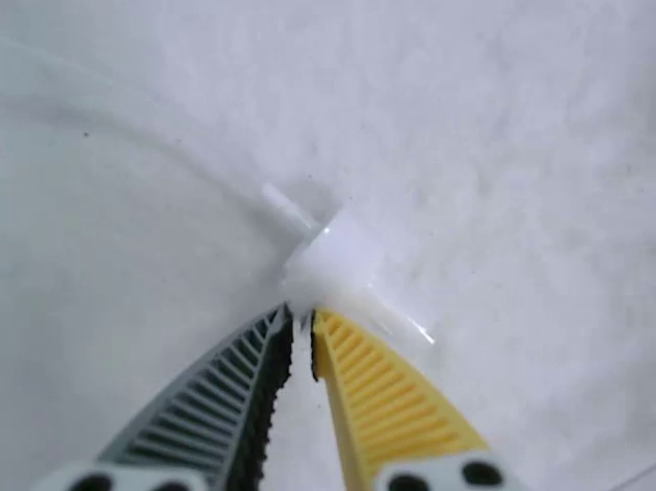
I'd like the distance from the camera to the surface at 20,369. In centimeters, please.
Around 15.7 cm.

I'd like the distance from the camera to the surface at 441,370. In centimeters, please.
Around 13.8 cm.

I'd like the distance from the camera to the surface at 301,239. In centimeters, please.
Around 13.6 cm.

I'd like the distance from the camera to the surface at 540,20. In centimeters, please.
Around 11.7 cm.

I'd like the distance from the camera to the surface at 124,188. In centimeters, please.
Around 14.1 cm.

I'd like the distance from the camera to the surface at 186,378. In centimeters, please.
Around 9.7 cm.

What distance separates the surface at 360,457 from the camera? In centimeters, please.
Around 8.4 cm.

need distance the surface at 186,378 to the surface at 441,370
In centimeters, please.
Around 7.6 cm.

